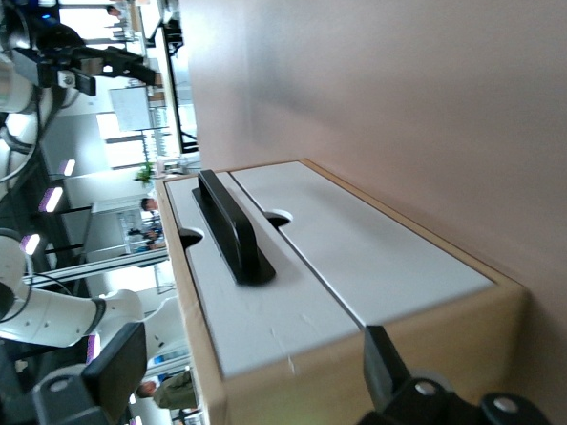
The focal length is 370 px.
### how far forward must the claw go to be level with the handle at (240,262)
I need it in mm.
around 90 mm

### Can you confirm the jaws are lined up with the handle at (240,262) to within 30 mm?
yes

